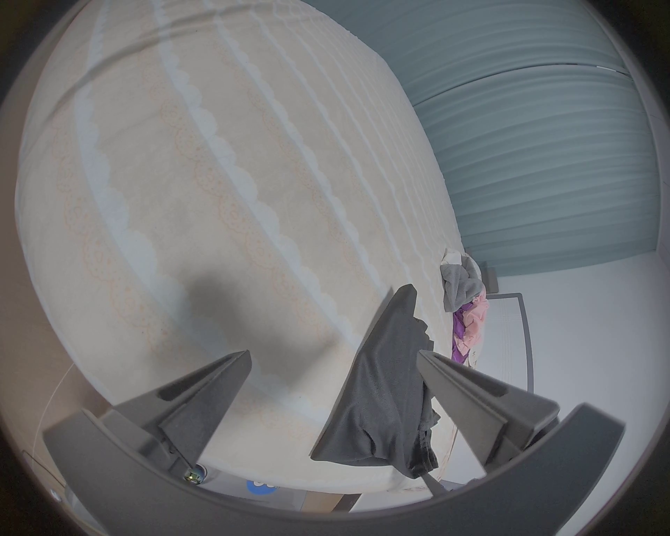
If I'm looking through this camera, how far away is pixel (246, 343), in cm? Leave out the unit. 9.9
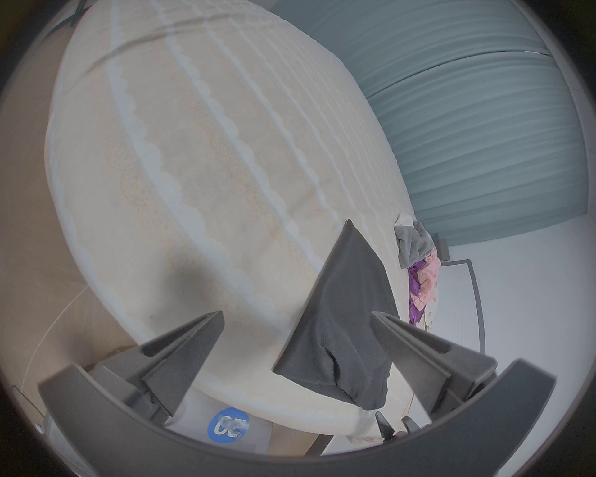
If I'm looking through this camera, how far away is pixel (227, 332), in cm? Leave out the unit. 10.0
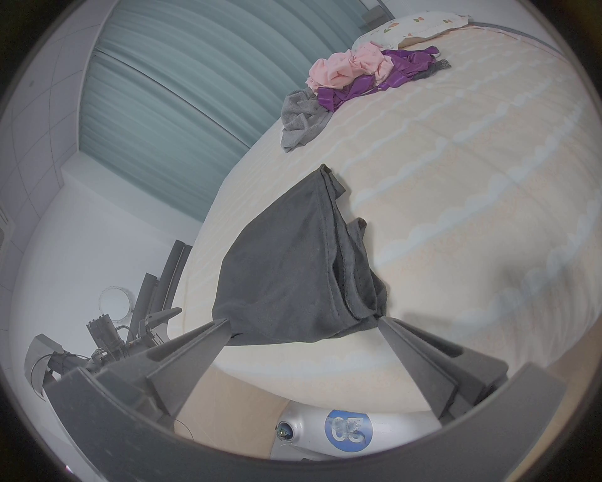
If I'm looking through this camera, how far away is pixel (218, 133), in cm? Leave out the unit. 136.2
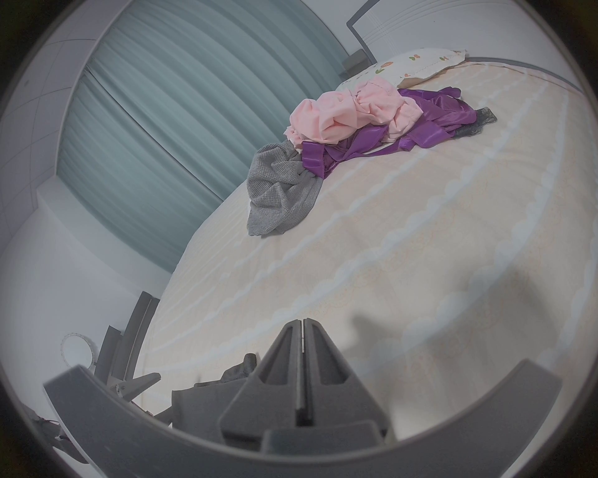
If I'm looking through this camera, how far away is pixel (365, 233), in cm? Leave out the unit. 15.9
